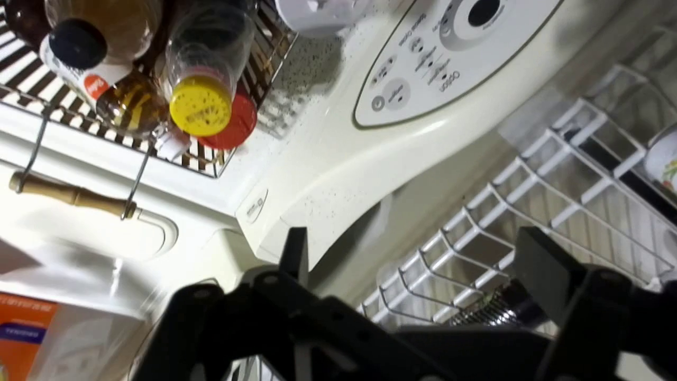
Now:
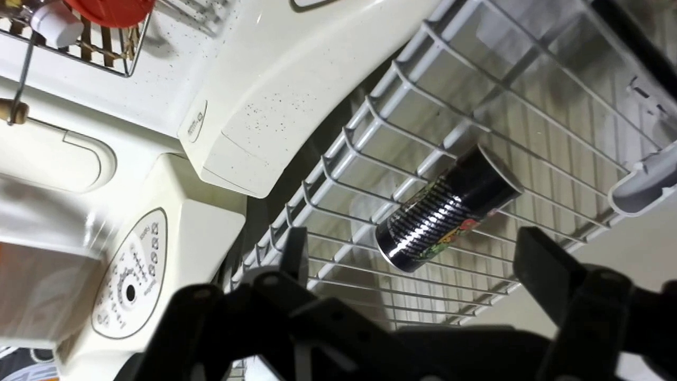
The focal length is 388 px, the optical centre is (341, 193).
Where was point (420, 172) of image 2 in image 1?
[476, 287]
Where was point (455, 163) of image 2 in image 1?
[508, 285]
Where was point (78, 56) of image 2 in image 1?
[179, 163]
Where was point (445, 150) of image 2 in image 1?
[498, 273]
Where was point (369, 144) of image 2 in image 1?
[440, 268]
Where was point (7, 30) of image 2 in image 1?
[130, 146]
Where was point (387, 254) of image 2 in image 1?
hidden
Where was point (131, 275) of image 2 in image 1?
hidden
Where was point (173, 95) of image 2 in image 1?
[237, 182]
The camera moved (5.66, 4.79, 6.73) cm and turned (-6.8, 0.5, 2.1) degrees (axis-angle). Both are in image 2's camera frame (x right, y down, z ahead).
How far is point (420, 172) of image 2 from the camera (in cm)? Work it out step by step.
Same point in image 1: (476, 287)
Lens distortion: small
With the camera's turn undone = (476, 287) rotated by (6.8, -0.5, -2.1) degrees = (472, 234)
Disparity in y = 234 - 172 = 62 px
Pixels from centre = 234 - 193 = 41 px
Depth = (focal length * move down - pixels from centre * move ahead) / disparity = (388 * 4.79 - 41 * 6.73) / 62 = (1858.52 - 275.93) / 62 = 1582.59 / 62 = 25.5 cm
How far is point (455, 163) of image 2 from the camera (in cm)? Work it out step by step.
Same point in image 1: (508, 285)
Lens distortion: small
With the camera's turn undone = (508, 285) rotated by (6.8, -0.5, -2.1) degrees = (503, 231)
Disparity in y = 231 - 163 = 68 px
Pixels from centre = 231 - 193 = 38 px
Depth = (focal length * move down - pixels from centre * move ahead) / disparity = (388 * 4.79 - 38 * 6.73) / 68 = (1858.52 - 255.74) / 68 = 1602.78 / 68 = 23.6 cm
